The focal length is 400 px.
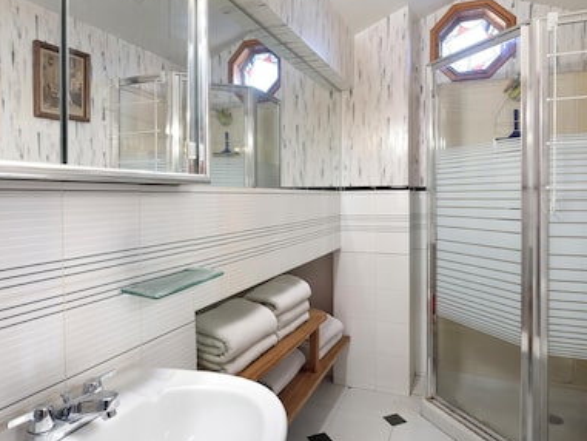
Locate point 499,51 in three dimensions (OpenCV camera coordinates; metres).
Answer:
(1.05, -0.86, 1.99)

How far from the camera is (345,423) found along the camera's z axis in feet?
7.55

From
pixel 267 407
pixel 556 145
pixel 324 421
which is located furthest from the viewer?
pixel 324 421

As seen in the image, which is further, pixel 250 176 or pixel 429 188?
pixel 429 188

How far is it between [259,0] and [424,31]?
5.53 ft

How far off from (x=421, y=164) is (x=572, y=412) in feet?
5.04

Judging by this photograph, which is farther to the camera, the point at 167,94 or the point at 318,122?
the point at 318,122

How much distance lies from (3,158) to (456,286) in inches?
84.9

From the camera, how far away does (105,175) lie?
0.86 m

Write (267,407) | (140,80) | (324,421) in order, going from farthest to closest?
(324,421) > (140,80) > (267,407)

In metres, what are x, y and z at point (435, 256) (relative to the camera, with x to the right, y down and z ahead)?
(0.83, 0.20, 2.37)

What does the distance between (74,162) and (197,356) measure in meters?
0.83

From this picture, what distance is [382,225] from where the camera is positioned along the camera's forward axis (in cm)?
254

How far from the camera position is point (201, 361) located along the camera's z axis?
140cm

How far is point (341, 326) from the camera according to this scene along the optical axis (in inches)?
99.7

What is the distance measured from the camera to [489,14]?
8.26 ft

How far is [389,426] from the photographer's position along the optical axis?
89.6 inches

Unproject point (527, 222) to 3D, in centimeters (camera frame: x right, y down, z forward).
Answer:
(105, 0, 182)

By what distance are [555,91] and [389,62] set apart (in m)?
1.04

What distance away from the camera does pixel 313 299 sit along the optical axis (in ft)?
9.05

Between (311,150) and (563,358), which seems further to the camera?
(311,150)

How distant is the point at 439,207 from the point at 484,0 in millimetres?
1400

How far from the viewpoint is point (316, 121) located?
8.40ft
